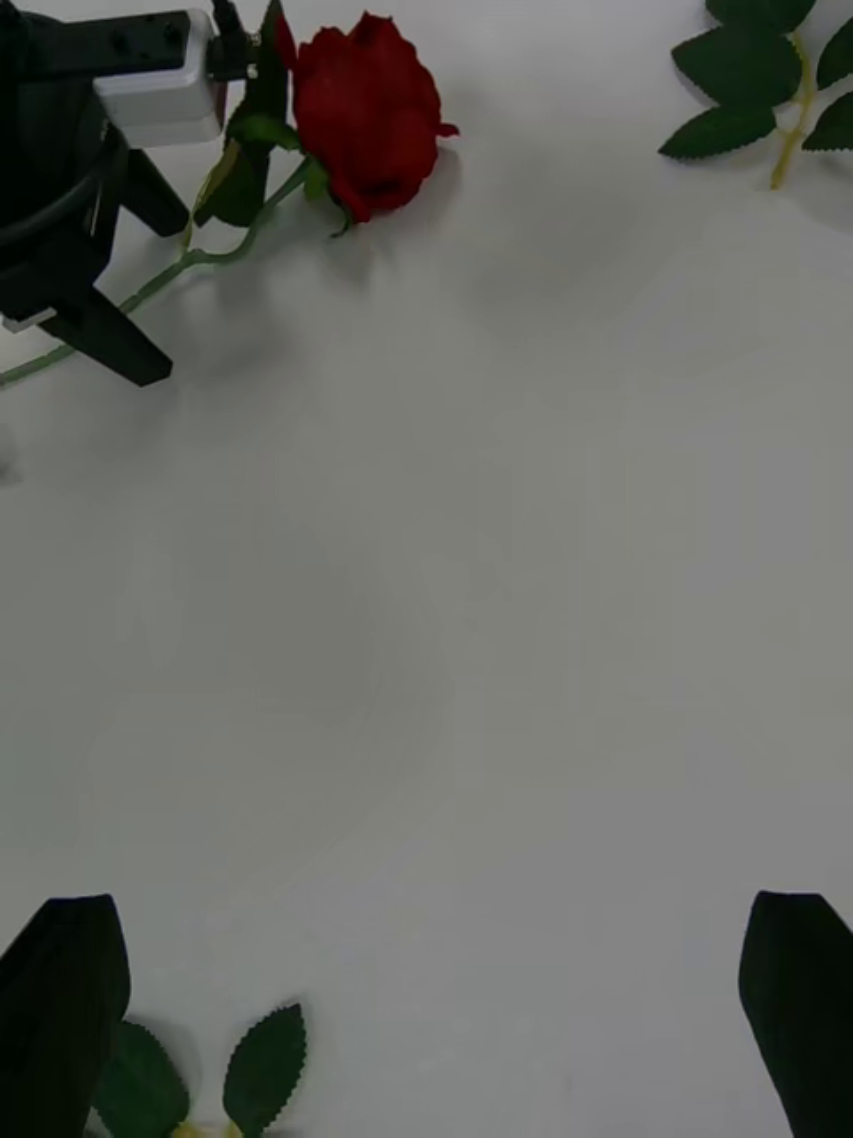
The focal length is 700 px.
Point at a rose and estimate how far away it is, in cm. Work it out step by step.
Location: (365, 107)
Opposite edges: (307, 151), (430, 77)
Span in pixels = sqrt((430 - 307)^2 + (151 - 77)^2) = 144 px
True span ≈ 6.5 cm
Depth = focal length * true span / span in pixels = 700 * 6.5 / 144 = 31.6 cm
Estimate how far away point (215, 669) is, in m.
0.31
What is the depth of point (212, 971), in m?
0.28
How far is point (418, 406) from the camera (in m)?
0.31
